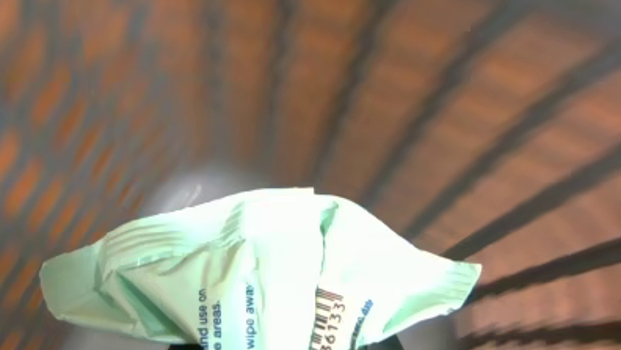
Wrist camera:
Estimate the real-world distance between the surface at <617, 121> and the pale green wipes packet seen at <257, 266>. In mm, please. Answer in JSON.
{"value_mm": 168}

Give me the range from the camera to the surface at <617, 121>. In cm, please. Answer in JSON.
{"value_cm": 19.4}

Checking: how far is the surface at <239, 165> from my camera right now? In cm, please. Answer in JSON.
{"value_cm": 34.5}

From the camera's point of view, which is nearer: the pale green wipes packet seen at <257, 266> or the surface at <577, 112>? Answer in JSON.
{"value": "pale green wipes packet seen at <257, 266>"}

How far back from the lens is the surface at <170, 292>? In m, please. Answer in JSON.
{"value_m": 0.081}

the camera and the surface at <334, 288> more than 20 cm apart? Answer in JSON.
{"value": false}

